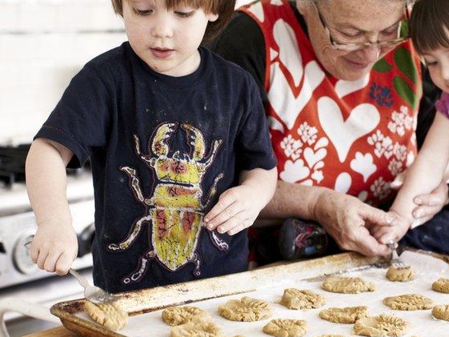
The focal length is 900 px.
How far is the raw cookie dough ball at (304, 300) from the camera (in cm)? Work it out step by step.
Edge pixels: (281, 297), (324, 302)
Actual size ≈ 6.6 cm
Size in the image = sqrt((324 - 281)^2 + (302 - 297)^2) = 43 px
Depth = focal length * actual size / size in the image = 900 * 6.6 / 43 = 138.1 cm
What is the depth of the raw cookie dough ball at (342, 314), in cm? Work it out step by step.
Edge pixels: (319, 316), (367, 314)
Actual size ≈ 7.0 cm
Size in the image = sqrt((367 - 319)^2 + (316 - 314)^2) = 48 px
Depth = focal length * actual size / size in the image = 900 * 7.0 / 48 = 131.2 cm
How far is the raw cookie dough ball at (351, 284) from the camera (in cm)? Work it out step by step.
Edge pixels: (320, 286), (374, 286)
Actual size ≈ 8.6 cm
Size in the image = 374 - 320 = 54 px
Depth = focal length * actual size / size in the image = 900 * 8.6 / 54 = 143.3 cm
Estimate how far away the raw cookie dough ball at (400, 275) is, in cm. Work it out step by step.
Edge pixels: (385, 275), (415, 273)
Actual size ≈ 4.9 cm
Size in the image = sqrt((415 - 385)^2 + (275 - 273)^2) = 30 px
Depth = focal length * actual size / size in the image = 900 * 4.9 / 30 = 147.0 cm
